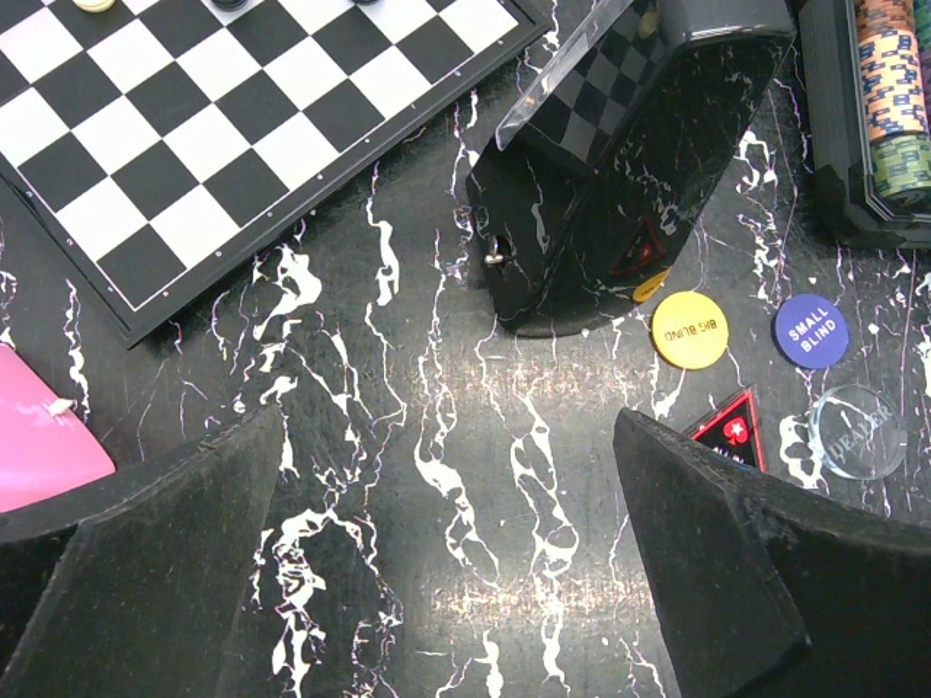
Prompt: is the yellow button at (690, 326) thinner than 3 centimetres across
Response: no

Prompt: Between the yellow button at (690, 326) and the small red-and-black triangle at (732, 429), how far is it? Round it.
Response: 7 centimetres

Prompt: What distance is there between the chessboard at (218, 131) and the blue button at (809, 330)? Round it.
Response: 37 centimetres

